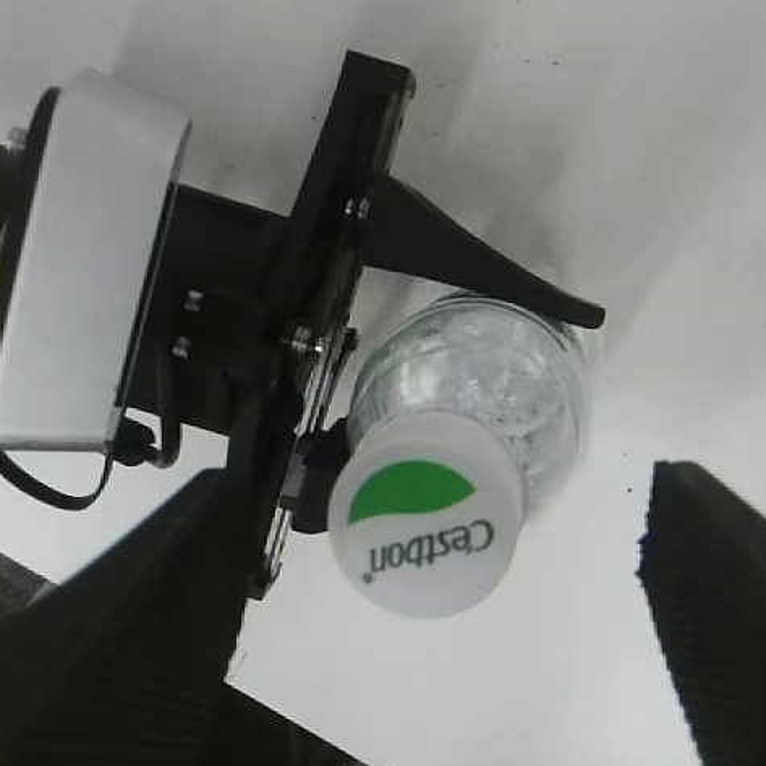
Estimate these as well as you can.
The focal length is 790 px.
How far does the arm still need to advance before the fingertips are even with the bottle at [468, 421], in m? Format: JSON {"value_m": 0.027}
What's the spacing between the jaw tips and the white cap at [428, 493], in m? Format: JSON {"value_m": 0.010}
